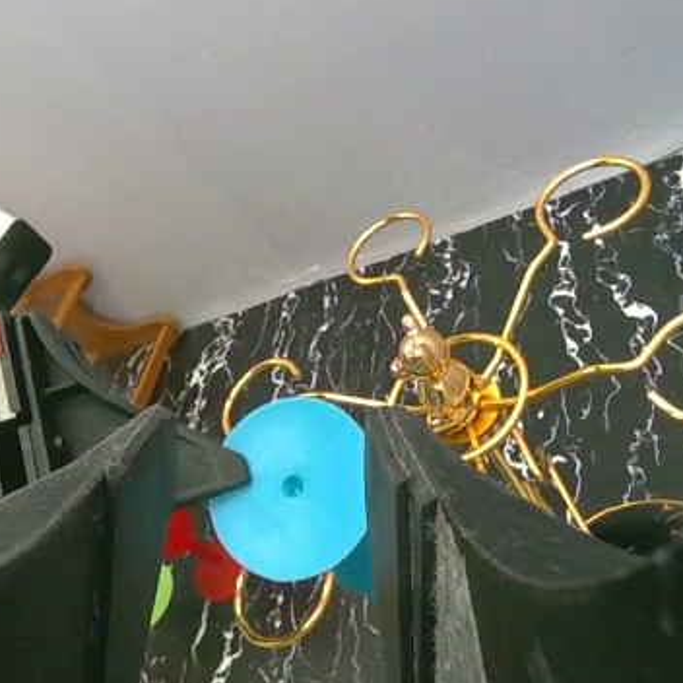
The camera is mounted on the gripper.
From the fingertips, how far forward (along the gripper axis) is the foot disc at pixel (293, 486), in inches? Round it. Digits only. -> 3
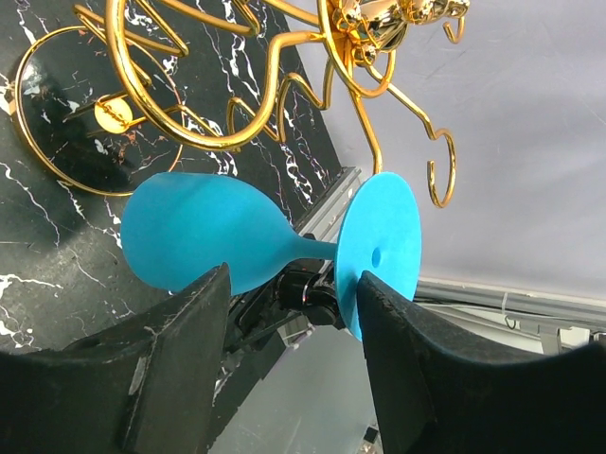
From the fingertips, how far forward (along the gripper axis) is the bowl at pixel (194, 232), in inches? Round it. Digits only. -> 2
